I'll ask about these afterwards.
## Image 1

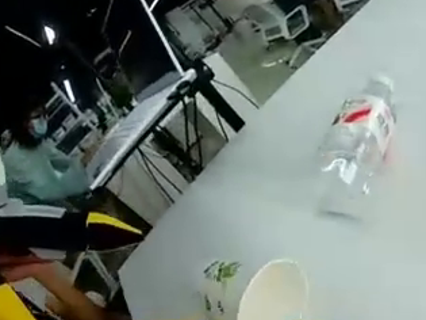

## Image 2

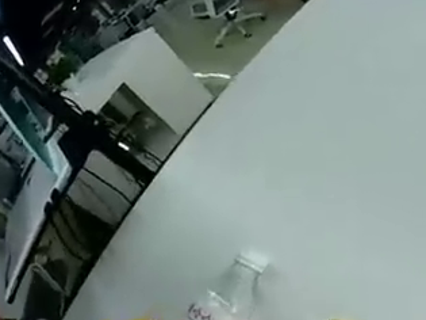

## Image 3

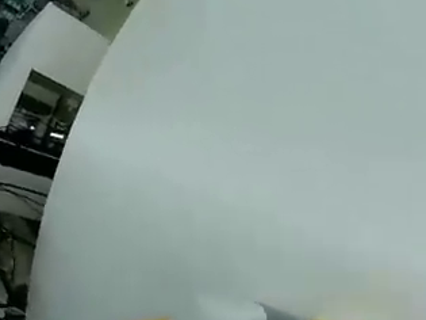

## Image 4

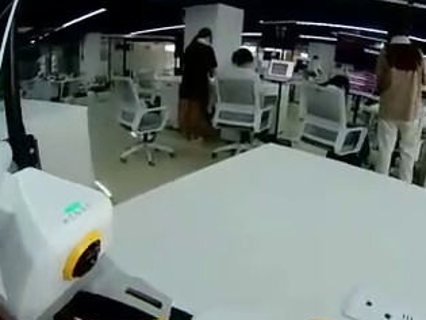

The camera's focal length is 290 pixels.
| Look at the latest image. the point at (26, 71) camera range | 4.443 m. |
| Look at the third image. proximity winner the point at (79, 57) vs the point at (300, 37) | The point at (300, 37). |
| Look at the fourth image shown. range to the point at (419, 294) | 0.299 m. |
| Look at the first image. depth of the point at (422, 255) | 0.155 m. |
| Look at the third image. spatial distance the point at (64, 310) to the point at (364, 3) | 0.366 m. |
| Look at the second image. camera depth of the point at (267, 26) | 2.483 m. |
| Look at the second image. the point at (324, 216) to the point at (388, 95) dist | 0.182 m. |
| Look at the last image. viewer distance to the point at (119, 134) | 3.845 m. |
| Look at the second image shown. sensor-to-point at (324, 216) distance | 0.270 m. |
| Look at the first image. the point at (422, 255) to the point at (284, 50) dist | 3.619 m. |
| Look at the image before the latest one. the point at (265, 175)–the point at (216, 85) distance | 0.080 m. |
